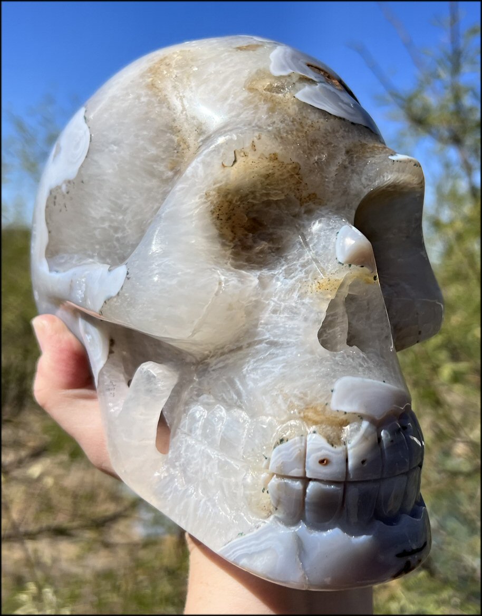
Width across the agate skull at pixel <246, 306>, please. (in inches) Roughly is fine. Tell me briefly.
The agate skull at pixel <246, 306> is roughly 4 inches across.

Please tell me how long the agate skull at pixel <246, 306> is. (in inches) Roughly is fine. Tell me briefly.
The estimate for the length of the agate skull at pixel <246, 306> is 6 inches.

